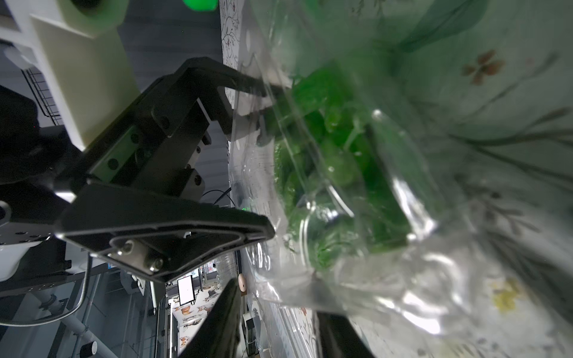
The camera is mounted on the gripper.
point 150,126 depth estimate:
12.1 centimetres
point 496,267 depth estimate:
7.7 centimetres
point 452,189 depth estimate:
8.7 centimetres
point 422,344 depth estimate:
11.2 centimetres
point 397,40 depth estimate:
9.9 centimetres
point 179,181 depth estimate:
13.9 centimetres
